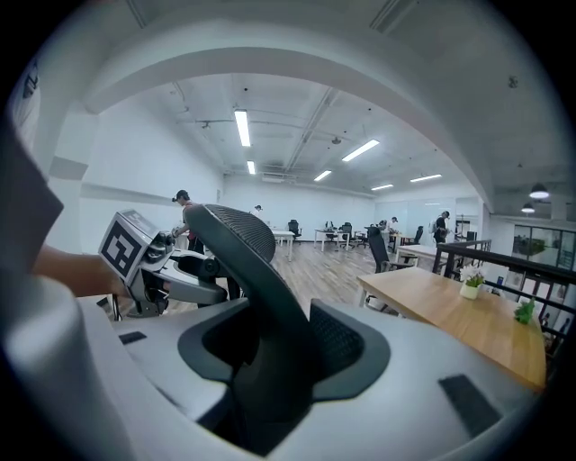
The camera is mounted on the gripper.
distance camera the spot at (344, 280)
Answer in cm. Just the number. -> 238.7
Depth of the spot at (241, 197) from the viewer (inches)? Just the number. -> 211.5
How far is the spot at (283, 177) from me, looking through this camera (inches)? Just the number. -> 206.8
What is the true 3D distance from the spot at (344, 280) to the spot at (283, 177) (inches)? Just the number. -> 173.3
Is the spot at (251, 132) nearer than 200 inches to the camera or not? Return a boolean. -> True
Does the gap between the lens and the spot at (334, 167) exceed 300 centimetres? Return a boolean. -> True
